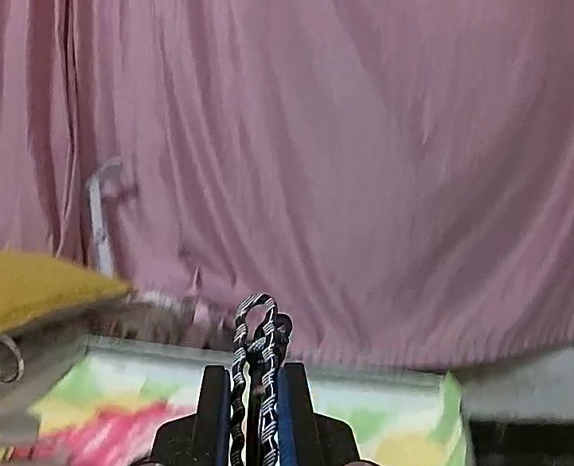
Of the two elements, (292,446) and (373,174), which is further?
(373,174)

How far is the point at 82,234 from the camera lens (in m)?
1.465

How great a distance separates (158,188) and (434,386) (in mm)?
1208

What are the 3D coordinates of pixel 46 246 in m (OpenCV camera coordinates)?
(-0.819, 0.039, 1.531)

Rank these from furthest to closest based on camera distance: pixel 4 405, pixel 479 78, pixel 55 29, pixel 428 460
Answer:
pixel 55 29 → pixel 479 78 → pixel 4 405 → pixel 428 460

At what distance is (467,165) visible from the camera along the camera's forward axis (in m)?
1.166

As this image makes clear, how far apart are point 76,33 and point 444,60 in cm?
109.3

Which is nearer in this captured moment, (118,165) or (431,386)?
(431,386)

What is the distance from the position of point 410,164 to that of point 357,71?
269mm

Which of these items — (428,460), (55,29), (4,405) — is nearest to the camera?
(428,460)

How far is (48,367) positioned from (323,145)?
0.986 metres

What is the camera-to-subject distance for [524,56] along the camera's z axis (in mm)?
1080

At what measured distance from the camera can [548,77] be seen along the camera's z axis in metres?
1.081

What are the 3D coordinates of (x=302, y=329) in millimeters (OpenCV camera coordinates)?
(48, 277, 1391)

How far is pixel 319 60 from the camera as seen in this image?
1.214 m

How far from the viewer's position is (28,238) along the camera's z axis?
155.4 centimetres

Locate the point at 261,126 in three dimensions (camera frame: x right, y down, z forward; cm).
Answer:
(-6.7, -28.8, 130.7)

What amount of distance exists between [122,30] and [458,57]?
3.235ft

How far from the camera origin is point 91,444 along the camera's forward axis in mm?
317

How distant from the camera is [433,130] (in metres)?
1.172

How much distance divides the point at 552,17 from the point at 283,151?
0.822 meters

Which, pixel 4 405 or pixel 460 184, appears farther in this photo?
pixel 460 184

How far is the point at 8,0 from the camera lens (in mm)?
1408
